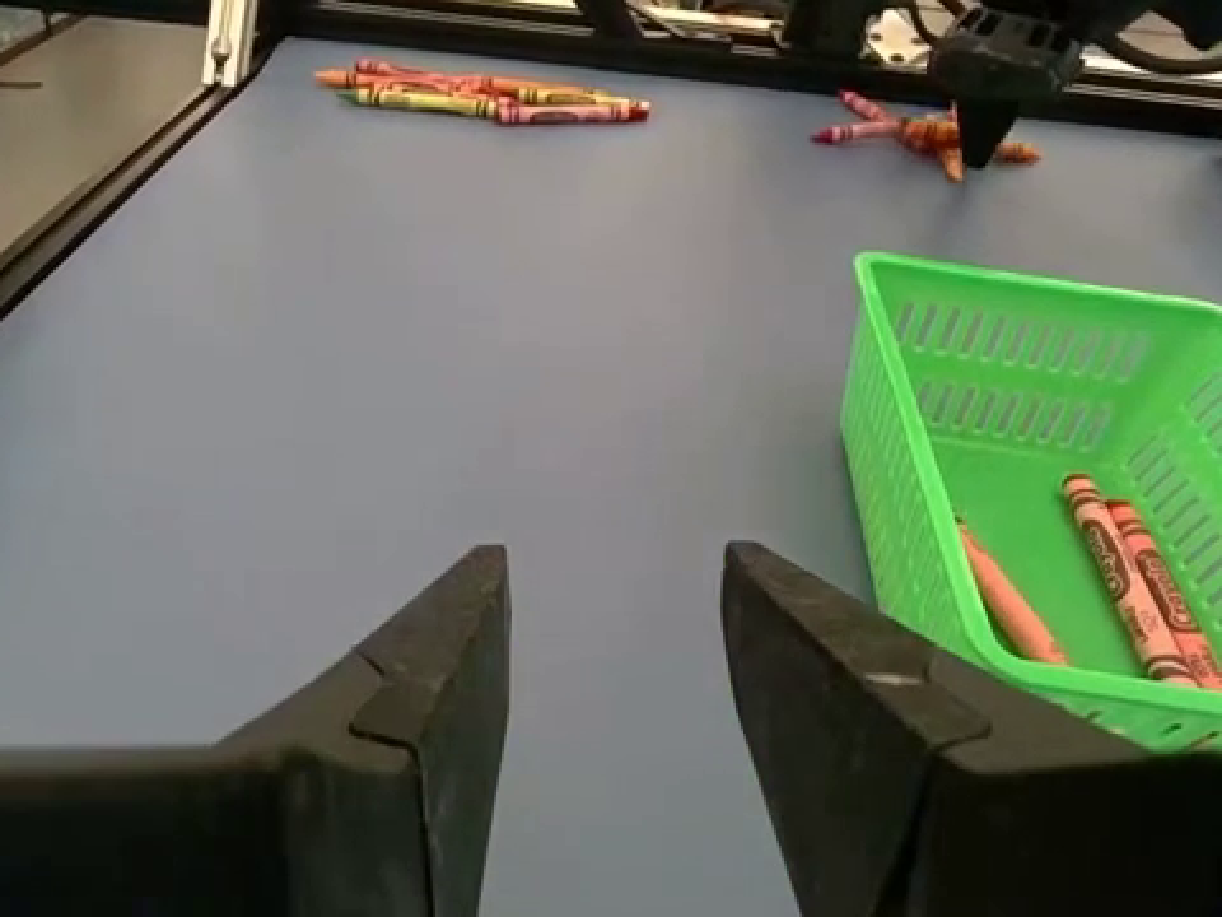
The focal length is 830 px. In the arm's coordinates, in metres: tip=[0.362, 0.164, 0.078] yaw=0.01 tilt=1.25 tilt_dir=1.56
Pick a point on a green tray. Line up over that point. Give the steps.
Green tray: pixel (1103, 485)
Where the gripper would land: (566, 880)
Gap right in the picture ≈ 0.173 m
Gap up in the picture ≈ 0.122 m
Picture right, in the arm's axes = (cos(yaw), sin(yaw)) = (cos(0.01), sin(0.01)) = (1.000, 0.010)
Picture up, in the arm's axes = (-sin(yaw), cos(yaw)) = (-0.010, 1.000)
Move = gap right × picture right + gap up × picture up = 0.173 × (1.000, 0.010) + 0.122 × (-0.010, 1.000) = (0.172, 0.124) m
New position = tip + move = (0.362, 0.164) + (0.172, 0.124) = (0.534, 0.288) m
Distance to move = √(0.172² + 0.124²) = 0.212 m
Lined up before moving (within 0.02 m)? 0.212 ≥ 0.02, so no
